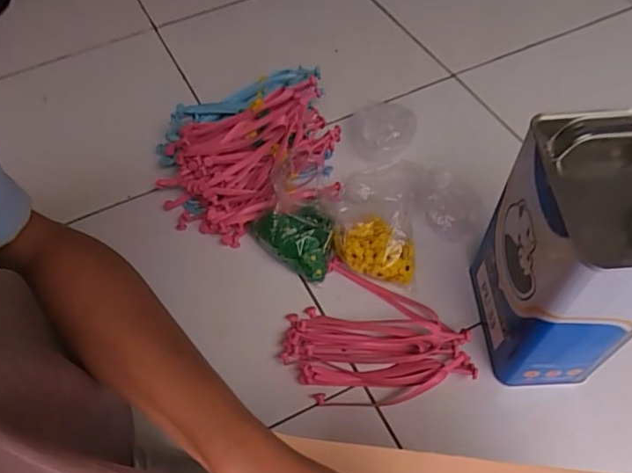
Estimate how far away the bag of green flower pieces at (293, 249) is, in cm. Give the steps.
Opposite edges: (251, 231), (334, 231)
Real span: about 10.7 cm
Span in pixels = 334 - 251 = 83 px
Focal length: about 510 px
Depth = focal length * real span / span in pixels = 510 * 10.7 / 83 = 65.7 cm
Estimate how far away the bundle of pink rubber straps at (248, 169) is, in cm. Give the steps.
Opposite edges: (163, 207), (339, 131)
Real span: about 26.3 cm
Span in pixels = sqrt((339 - 163)^2 + (207 - 131)^2) = 192 px
Depth = focal length * real span / span in pixels = 510 * 26.3 / 192 = 69.9 cm
